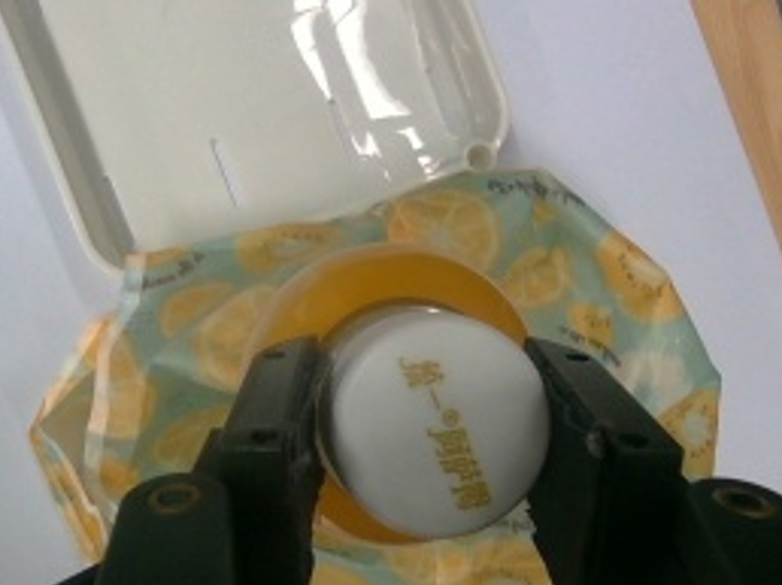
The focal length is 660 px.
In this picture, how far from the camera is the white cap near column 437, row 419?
Roughly 9.1 centimeters.
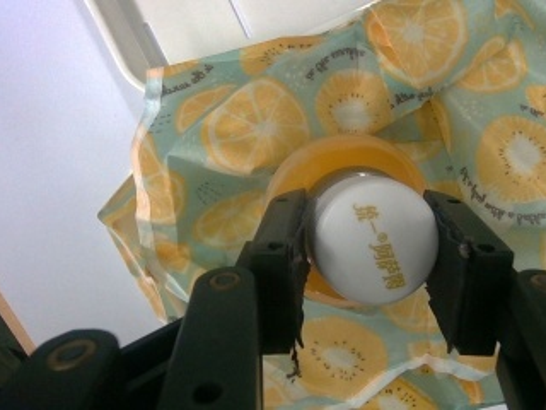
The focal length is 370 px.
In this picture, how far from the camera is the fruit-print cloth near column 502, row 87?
Roughly 20.2 centimeters.
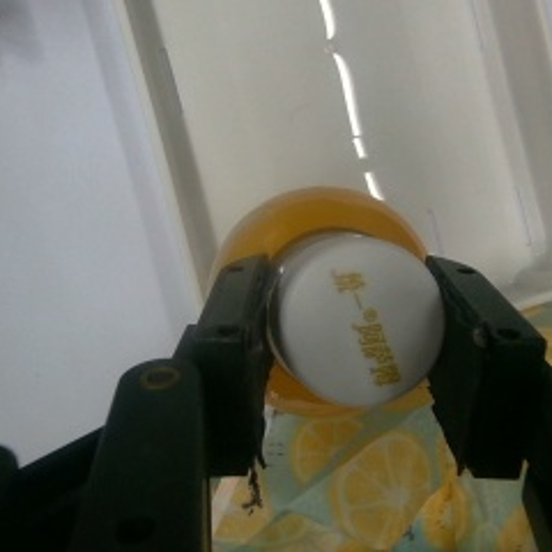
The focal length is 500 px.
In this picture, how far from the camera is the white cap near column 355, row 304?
Roughly 9.1 centimeters.
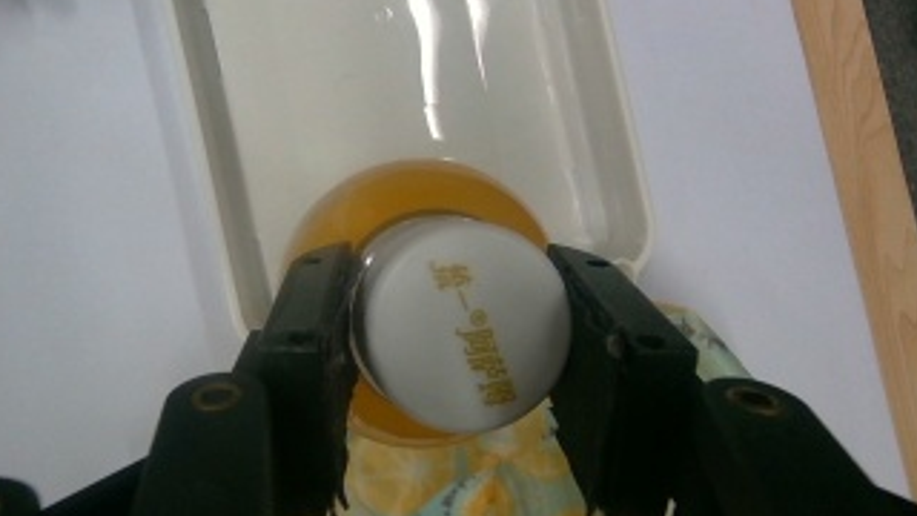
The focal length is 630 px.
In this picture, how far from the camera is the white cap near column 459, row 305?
Roughly 9.1 centimeters.
